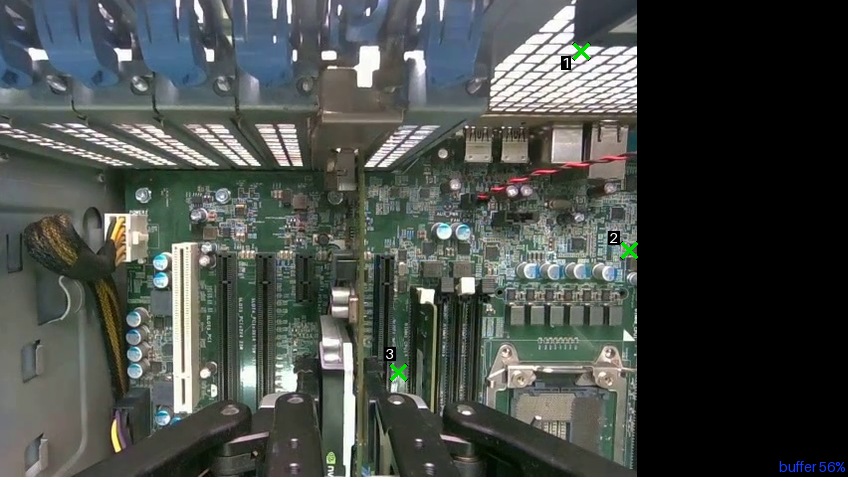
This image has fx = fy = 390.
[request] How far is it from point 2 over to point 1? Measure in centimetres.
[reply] 14.6 centimetres
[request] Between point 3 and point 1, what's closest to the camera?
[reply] Point 1
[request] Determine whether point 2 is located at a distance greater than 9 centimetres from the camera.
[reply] Yes
